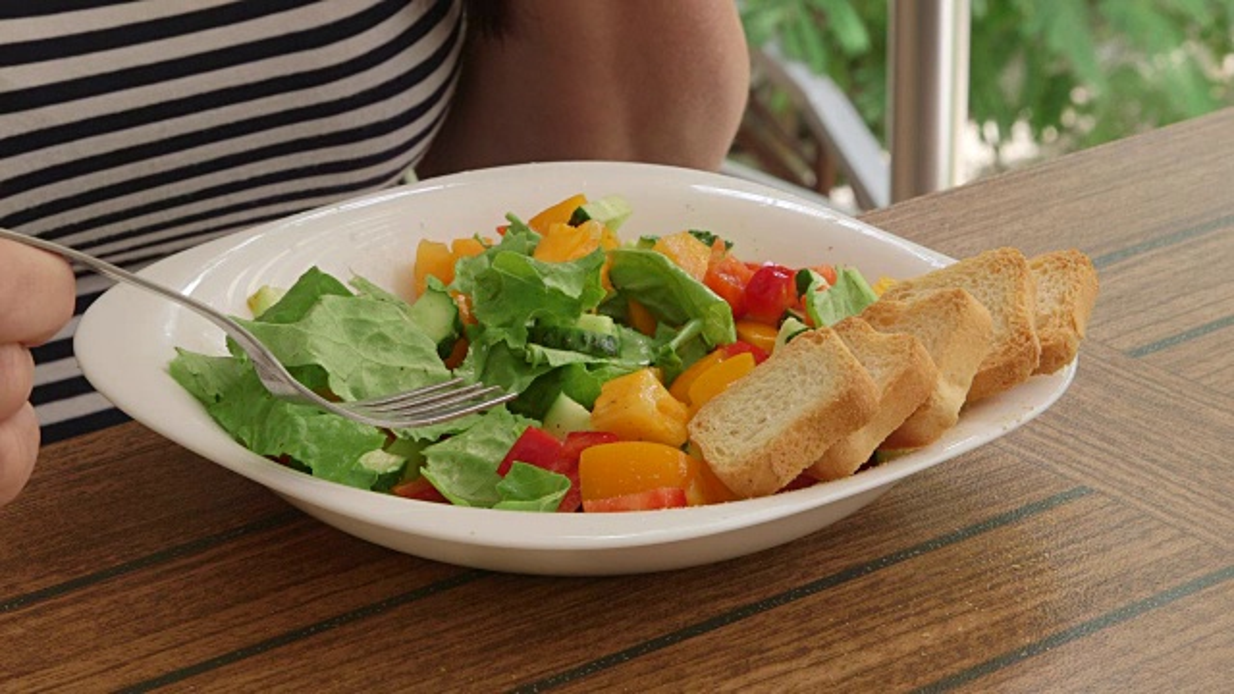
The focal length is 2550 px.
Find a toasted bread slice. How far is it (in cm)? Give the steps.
Position in the image: (785, 413)
Edge pixels: (712, 467), (857, 361)
Apparent size = √((857 - 712)² + (467 - 361)²) = 180 px
True size ≈ 4.8 cm
Distance from the camera = focal length × true size / apparent size = 2550 × 4.8 / 180 = 68.0 cm
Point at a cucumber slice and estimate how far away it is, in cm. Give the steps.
Position in the image: (575, 340)
Edge pixels: (527, 332), (619, 347)
Apparent size = √((619 - 527)² + (347 - 332)²) = 93 px
True size ≈ 2.8 cm
Distance from the camera = focal length × true size / apparent size = 2550 × 2.8 / 93 = 76.8 cm
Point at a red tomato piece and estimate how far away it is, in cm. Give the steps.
Position in the image: (639, 502)
Edge pixels: (583, 507), (685, 496)
Apparent size = √((685 - 583)² + (507 - 496)²) = 103 px
True size ≈ 2.7 cm
Distance from the camera = focal length × true size / apparent size = 2550 × 2.7 / 103 = 66.8 cm
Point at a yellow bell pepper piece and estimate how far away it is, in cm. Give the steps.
Position in the image: (639, 471)
Edge pixels: (579, 469), (698, 473)
Apparent size = √((698 - 579)² + (473 - 469)²) = 119 px
True size ≈ 3.2 cm
Distance from the camera = focal length × true size / apparent size = 2550 × 3.2 / 119 = 68.6 cm
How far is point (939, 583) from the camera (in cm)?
69.8
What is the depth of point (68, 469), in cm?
77.3
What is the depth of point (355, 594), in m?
0.701
